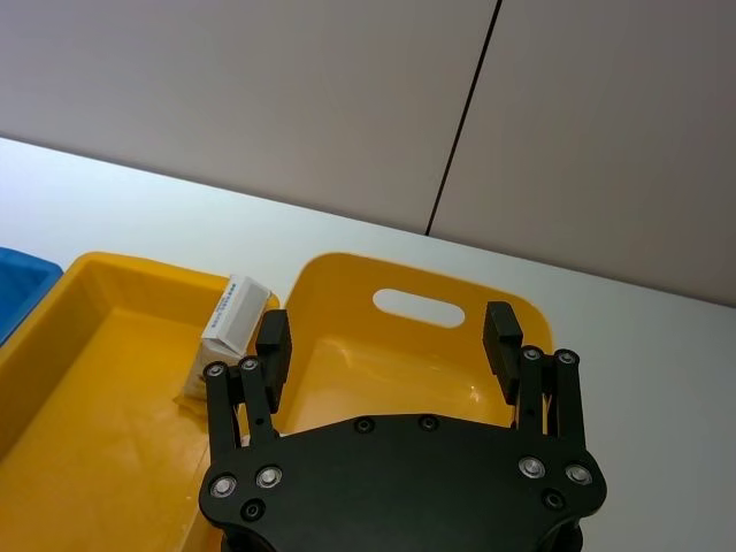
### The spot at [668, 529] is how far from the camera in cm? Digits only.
38

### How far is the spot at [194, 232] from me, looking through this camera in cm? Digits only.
51

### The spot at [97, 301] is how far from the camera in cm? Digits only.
40

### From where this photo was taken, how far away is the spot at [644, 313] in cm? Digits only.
54

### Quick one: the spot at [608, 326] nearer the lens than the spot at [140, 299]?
no

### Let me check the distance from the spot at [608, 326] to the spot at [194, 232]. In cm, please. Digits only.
49

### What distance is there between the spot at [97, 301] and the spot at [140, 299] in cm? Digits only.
4

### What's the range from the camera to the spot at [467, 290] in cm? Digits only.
36

